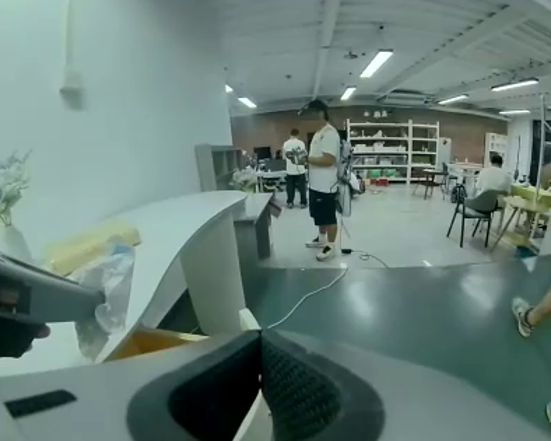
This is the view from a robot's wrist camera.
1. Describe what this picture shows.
A wide-angle view from a gripper beside a curved white counter shows a bright workspace with people, tables, chairs and a white shelving unit against the far wall.
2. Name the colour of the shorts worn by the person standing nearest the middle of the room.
Black
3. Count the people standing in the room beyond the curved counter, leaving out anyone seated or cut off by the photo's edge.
Two
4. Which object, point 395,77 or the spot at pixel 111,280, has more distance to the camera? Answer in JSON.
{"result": "point 395,77"}
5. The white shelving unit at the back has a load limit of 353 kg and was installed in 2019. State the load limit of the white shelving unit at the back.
353 kg
